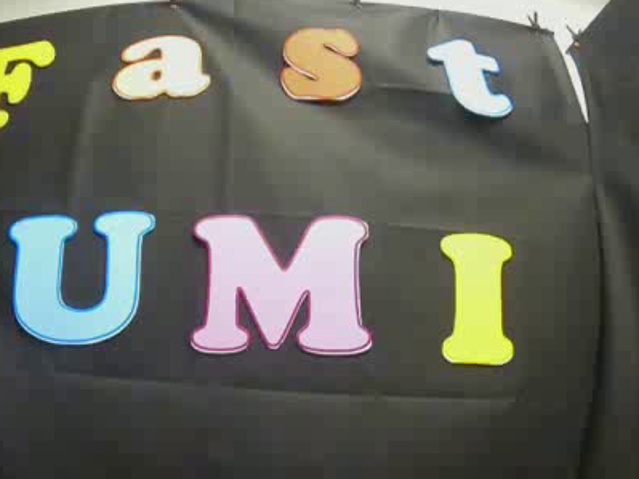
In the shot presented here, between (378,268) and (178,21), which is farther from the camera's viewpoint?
(178,21)

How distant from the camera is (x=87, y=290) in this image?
3.228ft

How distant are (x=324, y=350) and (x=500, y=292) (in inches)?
16.24

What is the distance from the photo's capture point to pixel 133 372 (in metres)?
0.923

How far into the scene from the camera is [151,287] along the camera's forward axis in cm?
100.4

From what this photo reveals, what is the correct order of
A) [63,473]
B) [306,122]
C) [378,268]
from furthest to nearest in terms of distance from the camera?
1. [306,122]
2. [378,268]
3. [63,473]

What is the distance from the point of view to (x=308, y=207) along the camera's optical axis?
112.2 cm

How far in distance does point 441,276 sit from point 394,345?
19.9cm

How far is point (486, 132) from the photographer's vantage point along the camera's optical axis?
1.258 metres

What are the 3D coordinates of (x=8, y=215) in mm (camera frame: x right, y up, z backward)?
(-688, 89, -1041)

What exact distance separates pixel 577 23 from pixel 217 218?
1.490 m

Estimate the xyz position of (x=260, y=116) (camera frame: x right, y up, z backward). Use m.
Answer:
(-0.127, 0.339, -1.219)

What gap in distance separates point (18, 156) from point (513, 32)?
4.736ft

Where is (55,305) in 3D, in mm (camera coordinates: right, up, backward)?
(-533, -141, -962)

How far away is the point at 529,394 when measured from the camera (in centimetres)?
100.2

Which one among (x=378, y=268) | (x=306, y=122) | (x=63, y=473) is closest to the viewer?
(x=63, y=473)

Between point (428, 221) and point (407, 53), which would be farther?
point (407, 53)

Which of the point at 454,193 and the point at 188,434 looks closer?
the point at 188,434

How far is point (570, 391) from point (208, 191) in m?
0.930

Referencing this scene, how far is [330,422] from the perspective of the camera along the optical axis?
93.0cm

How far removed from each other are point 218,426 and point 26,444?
0.395m

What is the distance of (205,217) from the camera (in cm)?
108.7

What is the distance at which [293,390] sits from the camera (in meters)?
0.947
